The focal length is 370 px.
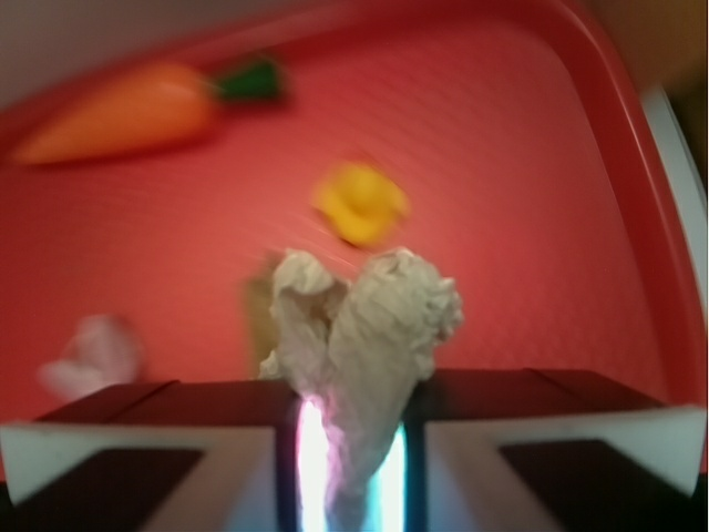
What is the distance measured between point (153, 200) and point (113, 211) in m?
0.019

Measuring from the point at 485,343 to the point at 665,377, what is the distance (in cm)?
9.5

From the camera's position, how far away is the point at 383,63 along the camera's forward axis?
0.163 m

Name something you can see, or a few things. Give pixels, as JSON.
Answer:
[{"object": "white paper", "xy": [361, 334]}]

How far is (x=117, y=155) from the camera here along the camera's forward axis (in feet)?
0.519

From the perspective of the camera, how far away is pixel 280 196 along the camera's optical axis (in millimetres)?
159

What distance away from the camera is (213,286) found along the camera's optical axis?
0.157 m

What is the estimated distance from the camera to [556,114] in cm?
16.4

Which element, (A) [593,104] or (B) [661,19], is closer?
(B) [661,19]

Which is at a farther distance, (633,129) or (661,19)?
(633,129)

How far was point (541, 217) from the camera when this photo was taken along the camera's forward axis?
0.162 meters

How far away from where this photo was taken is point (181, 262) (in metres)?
0.157

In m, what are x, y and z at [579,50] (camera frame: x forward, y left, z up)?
(0.156, -0.112, 0.102)

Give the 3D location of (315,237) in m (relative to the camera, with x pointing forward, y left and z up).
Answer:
(0.159, 0.009, 0.015)

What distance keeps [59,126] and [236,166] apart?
7.8 centimetres

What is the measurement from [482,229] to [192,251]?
0.128 meters

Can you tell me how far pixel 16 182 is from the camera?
0.157 metres
